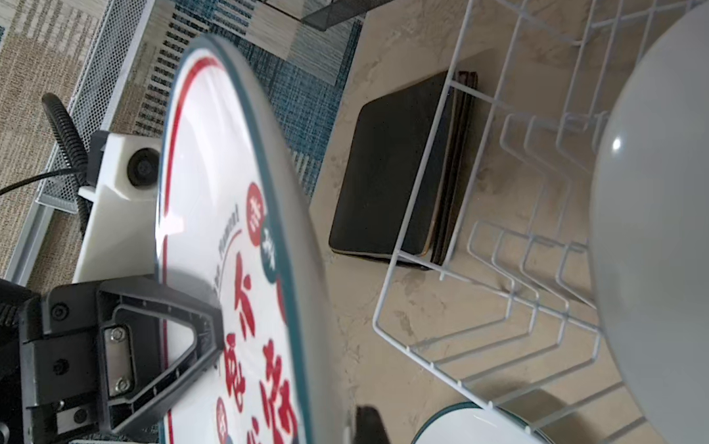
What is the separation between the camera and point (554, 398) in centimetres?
35.9

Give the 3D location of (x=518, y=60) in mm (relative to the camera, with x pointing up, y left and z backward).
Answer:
(161, -173, -463)

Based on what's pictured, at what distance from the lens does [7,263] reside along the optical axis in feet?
2.087

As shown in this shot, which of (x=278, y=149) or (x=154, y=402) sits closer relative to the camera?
(x=278, y=149)

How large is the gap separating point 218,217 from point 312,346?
115mm

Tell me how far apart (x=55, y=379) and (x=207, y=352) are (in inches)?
3.13

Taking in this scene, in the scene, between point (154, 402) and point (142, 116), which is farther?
point (142, 116)

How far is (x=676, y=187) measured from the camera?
159 mm

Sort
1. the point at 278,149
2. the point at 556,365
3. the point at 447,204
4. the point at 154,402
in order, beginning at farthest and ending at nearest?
the point at 447,204 → the point at 556,365 → the point at 154,402 → the point at 278,149

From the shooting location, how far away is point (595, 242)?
170 mm

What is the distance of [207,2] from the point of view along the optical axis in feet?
2.361

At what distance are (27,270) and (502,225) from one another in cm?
65.1

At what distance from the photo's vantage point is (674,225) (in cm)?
15.9

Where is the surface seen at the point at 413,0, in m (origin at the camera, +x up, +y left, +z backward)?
(0.323, -0.092, -0.671)

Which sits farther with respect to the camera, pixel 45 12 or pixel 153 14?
pixel 153 14

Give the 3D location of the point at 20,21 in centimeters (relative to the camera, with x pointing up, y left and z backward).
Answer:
(27.0, 48.0, -60.0)

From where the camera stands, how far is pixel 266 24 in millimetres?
775

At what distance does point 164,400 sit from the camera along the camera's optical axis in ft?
0.647

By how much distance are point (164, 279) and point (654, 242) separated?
0.208 meters

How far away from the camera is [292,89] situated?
2.686 feet

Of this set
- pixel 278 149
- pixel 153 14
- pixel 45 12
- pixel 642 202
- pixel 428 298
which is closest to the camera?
pixel 278 149

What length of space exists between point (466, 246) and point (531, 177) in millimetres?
93

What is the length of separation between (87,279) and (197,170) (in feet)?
0.354
